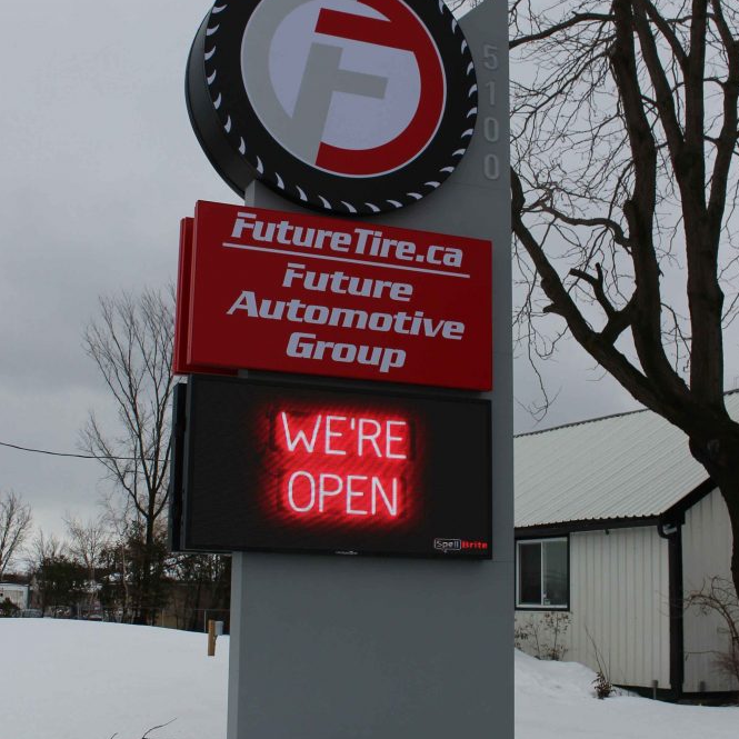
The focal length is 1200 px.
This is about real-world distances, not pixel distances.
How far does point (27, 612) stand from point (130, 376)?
31.2ft

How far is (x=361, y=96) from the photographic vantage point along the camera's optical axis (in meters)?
9.46

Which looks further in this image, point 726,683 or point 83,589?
point 83,589

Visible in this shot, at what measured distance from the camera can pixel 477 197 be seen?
32.7 ft

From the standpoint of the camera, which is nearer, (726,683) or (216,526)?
(216,526)

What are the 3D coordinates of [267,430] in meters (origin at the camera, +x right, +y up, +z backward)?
(-0.70, -0.42, -8.27)

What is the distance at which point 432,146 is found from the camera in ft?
31.9

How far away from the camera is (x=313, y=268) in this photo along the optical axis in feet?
29.1

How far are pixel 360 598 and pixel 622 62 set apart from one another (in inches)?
228

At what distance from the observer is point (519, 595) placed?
23.4m

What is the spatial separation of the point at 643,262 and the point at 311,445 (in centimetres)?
431

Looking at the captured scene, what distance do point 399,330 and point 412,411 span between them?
679mm

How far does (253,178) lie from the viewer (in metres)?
8.97

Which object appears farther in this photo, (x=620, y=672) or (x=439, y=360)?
(x=620, y=672)

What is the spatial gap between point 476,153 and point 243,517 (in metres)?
3.81

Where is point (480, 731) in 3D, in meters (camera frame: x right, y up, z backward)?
(0.82, -2.69, -9.03)

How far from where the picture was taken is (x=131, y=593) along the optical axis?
40.8m

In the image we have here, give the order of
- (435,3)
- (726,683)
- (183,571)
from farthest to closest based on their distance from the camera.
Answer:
(183,571)
(726,683)
(435,3)

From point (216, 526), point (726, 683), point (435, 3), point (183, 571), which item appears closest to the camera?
point (216, 526)

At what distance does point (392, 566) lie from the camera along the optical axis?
887 centimetres

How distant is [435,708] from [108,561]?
38709 millimetres

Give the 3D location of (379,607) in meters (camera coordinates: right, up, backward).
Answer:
(0.07, -1.73, -8.82)

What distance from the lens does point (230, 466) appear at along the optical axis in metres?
8.13
